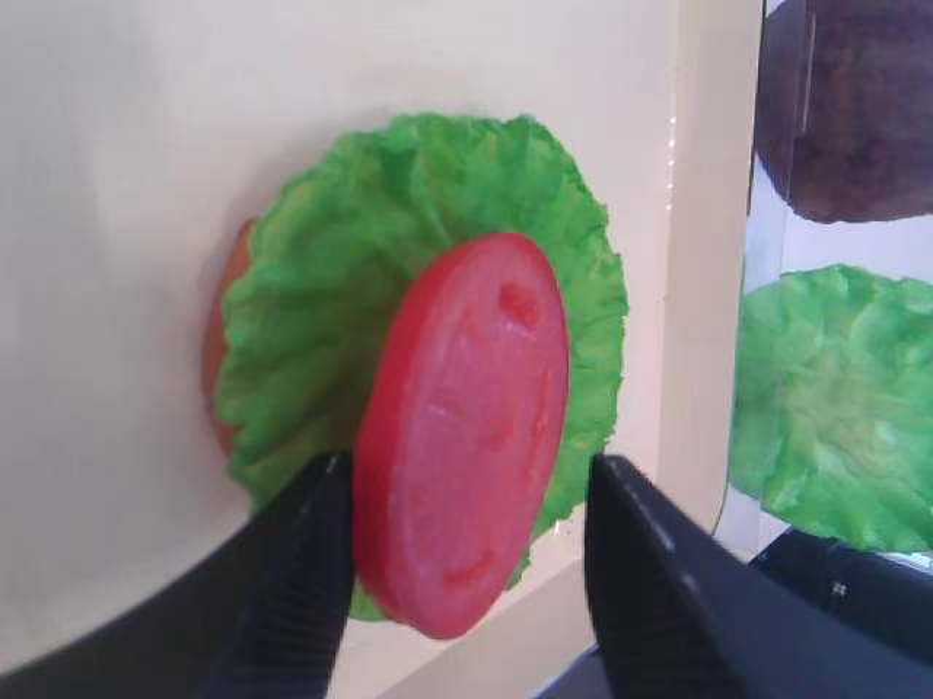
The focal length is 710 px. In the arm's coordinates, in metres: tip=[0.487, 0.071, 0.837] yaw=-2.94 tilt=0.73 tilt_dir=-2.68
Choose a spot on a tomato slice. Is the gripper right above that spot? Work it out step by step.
Tomato slice: at (464, 428)
Going straight down, the gripper lands at: (462, 477)
Offset right in the image ≈ 0.001 m
Offset up in the image ≈ 0.009 m
Image right, in the arm's axes = (cos(yaw), sin(yaw)) = (cos(-2.94), sin(-2.94)) = (-0.980, -0.200)
Image up, in the arm's axes = (-sin(yaw), cos(yaw)) = (0.200, -0.980)
Move = offset right · image right + offset up · image up = 0.001 · (-0.980, -0.200) + 0.009 · (0.200, -0.980) = (0.001, -0.009) m
Goal = tip + move = (0.487, 0.071) + (0.001, -0.009) = (0.488, 0.062) m
Length of the move = √(0.001² + (-0.009)²) = 0.009 m
Lined up (within 0.02 m)? 0.009 < 0.02, so yes
